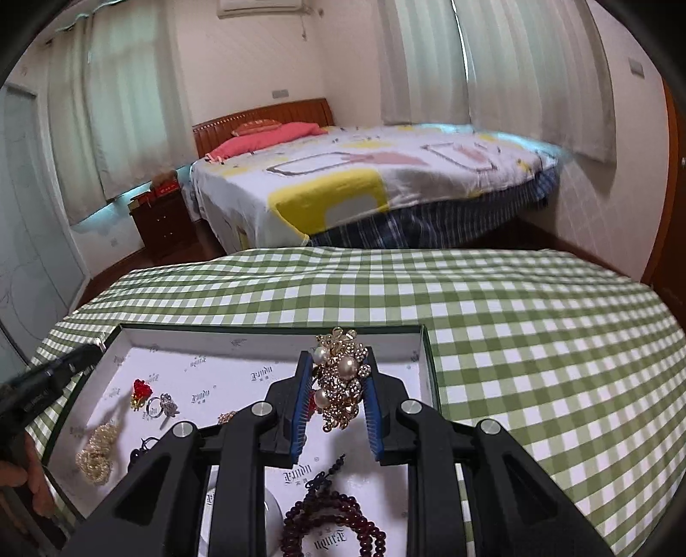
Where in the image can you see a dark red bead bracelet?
(336, 519)

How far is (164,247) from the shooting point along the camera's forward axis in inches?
69.66

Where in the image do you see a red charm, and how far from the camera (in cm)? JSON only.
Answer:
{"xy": [142, 392], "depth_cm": 18.9}

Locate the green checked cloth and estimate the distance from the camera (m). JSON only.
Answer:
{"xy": [535, 342], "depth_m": 0.181}

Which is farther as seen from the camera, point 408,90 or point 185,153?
point 185,153

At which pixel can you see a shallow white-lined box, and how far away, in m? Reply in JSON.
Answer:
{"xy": [257, 338], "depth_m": 0.207}

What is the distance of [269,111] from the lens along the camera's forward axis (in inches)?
78.64

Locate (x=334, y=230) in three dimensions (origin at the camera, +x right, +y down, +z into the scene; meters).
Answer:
(0.001, -0.111, 0.451)

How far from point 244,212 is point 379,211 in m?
0.27

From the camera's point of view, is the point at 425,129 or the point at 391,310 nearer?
the point at 391,310

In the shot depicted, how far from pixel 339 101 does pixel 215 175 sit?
6.618 feet

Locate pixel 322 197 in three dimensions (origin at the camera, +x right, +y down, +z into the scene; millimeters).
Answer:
(-19, -161, 418)

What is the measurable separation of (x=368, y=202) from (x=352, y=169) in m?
0.08

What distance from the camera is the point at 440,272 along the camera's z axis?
0.30 m

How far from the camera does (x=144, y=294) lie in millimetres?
339

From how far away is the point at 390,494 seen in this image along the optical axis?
11.8cm

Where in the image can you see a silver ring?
[166,405]

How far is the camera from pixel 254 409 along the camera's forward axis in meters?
0.08

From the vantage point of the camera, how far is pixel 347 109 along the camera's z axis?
208.1 cm

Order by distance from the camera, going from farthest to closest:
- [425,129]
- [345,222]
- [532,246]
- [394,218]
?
[425,129] → [532,246] → [394,218] → [345,222]

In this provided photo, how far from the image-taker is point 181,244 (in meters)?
1.84

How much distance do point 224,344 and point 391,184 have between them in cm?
40.9
